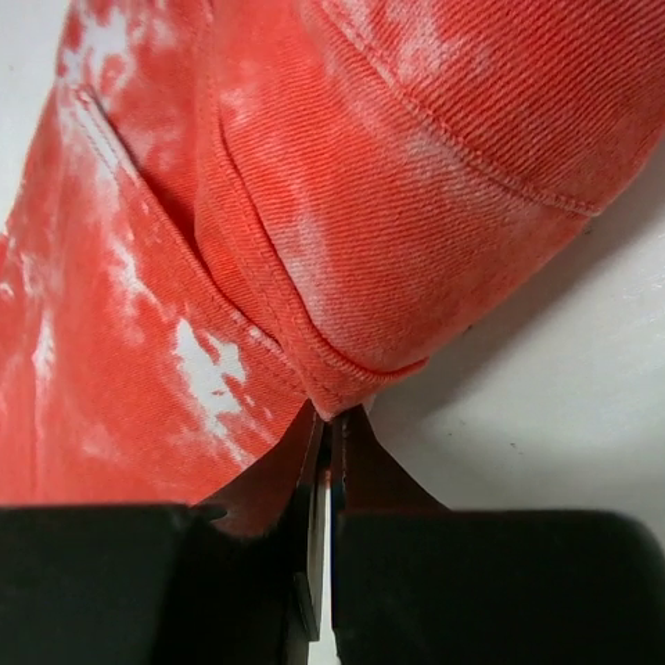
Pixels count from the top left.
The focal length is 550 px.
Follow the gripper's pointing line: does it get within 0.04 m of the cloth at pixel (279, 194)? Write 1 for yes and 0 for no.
0
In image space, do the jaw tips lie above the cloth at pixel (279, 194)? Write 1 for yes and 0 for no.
0
